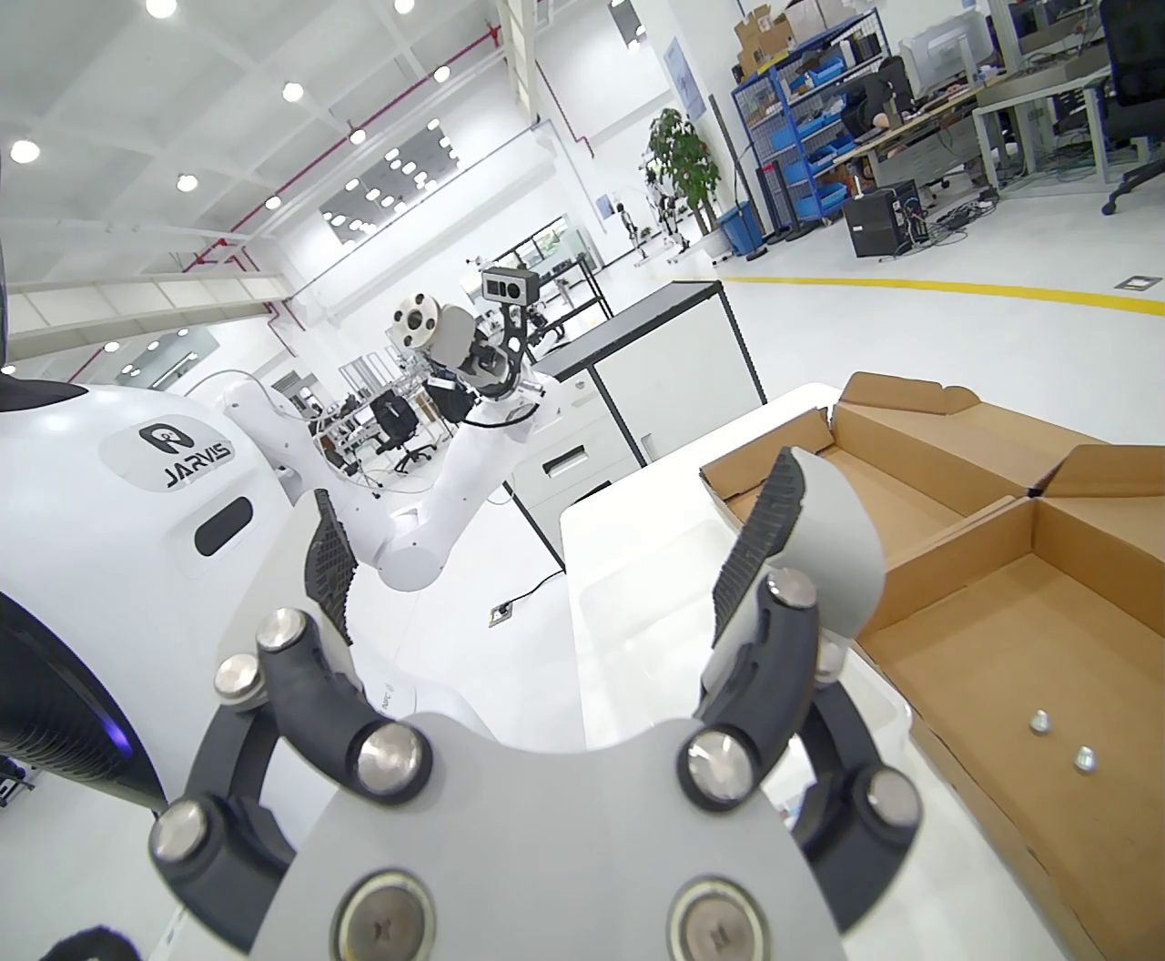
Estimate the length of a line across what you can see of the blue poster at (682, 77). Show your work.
Physical span ≈ 65.8 cm
Edge pixels: (669, 46), (699, 117)
Span in pixels = √((699 − 669)² + (117 − 46)²) = 77 px
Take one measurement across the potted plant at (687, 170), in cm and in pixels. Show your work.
Physical span ≈ 44.2 cm
Edge pixels: (671, 181), (711, 156)
Span in pixels = √((711 − 671)² + (181 − 156)²) = 47 px
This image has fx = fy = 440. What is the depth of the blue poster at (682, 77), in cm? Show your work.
Distance from the camera = focal length × physical span / span in pixels = 440 × 65.8 / 77 = 376.0 cm
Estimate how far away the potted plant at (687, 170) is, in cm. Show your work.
Distance from the camera = focal length × physical span / span in pixels = 440 × 44.2 / 47 = 413.8 cm
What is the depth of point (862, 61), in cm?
336.1
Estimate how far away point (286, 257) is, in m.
6.036
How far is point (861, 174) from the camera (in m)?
3.355
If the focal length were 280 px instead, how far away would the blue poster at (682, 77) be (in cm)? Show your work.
Distance from the camera = focal length × physical span / span in pixels = 280 × 65.8 / 77 = 239.3 cm
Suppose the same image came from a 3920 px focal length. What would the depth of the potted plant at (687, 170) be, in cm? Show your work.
Distance from the camera = focal length × physical span / span in pixels = 3920 × 44.2 / 47 = 3686.5 cm
